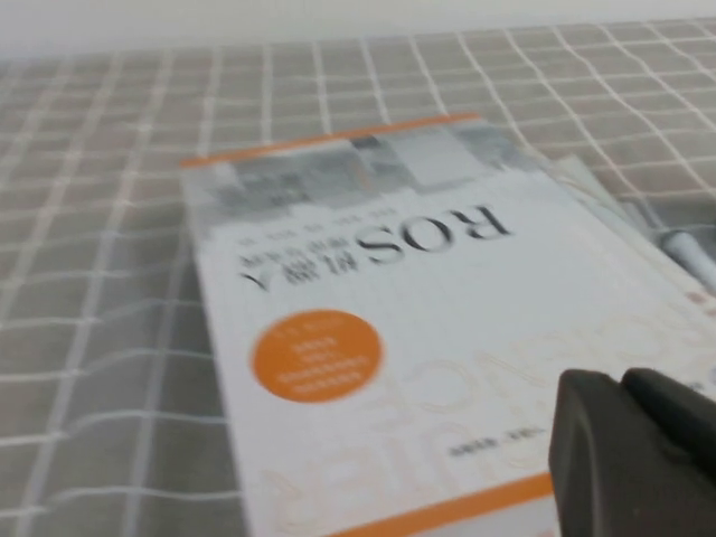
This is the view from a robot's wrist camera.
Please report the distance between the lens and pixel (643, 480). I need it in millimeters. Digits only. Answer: 76
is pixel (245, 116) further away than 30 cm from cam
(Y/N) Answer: Y
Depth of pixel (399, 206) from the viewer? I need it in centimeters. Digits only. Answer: 33.7
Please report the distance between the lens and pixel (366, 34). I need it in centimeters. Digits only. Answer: 69.3
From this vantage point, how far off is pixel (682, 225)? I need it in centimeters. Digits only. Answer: 40.7
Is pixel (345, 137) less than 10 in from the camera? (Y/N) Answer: N
